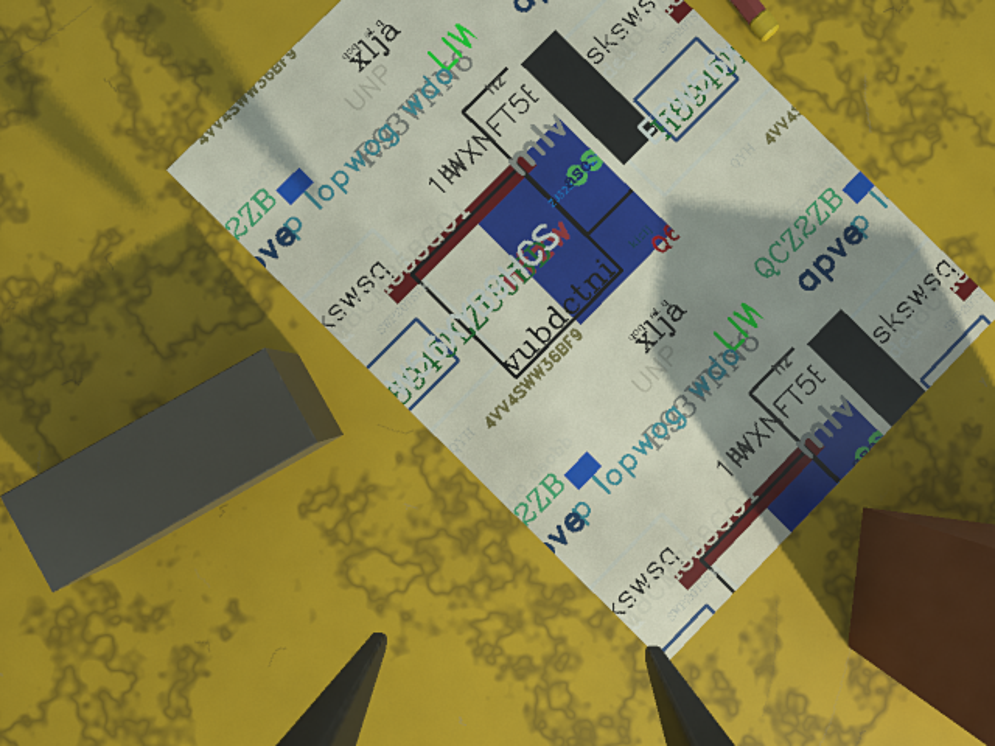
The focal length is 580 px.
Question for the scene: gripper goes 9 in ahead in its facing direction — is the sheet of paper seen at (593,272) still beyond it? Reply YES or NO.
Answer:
NO
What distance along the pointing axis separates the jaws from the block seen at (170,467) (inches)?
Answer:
2.2
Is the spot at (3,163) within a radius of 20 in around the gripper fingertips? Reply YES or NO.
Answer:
YES
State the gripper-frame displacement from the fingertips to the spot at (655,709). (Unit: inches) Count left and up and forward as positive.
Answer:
-2.3, -3.4, 3.3
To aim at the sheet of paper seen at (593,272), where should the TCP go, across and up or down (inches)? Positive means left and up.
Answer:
-1.2, 3.7
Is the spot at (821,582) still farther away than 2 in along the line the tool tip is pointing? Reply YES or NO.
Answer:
YES
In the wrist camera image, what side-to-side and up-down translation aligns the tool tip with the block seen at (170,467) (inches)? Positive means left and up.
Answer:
4.9, 1.0
